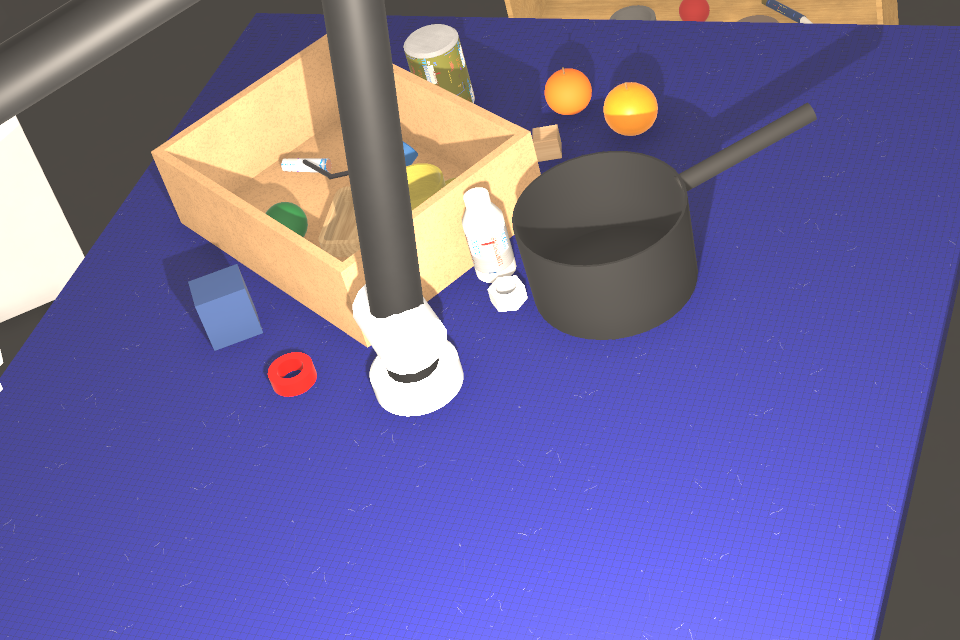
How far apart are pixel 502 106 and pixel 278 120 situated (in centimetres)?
30.0

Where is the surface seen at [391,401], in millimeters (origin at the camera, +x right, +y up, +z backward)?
(-98, -91, -1950)

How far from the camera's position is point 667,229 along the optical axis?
208.2 centimetres

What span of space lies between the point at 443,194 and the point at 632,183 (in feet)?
0.733

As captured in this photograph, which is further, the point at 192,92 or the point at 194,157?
the point at 192,92

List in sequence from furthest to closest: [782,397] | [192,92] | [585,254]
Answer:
[192,92] > [585,254] > [782,397]

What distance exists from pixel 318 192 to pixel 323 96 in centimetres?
15.7

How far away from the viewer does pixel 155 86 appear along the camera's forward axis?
4.056 m

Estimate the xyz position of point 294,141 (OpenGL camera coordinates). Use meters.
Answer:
(-0.251, 0.241, -2.373)

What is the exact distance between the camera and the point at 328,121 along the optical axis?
2.399 metres

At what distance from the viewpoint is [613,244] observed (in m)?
2.095

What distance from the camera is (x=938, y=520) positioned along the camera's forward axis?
105.83 inches

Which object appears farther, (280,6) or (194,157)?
(280,6)

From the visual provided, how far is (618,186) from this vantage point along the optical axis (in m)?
2.075

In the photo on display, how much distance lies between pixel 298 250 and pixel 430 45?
40.3cm

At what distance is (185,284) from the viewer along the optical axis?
2220 mm

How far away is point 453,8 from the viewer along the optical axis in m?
4.026
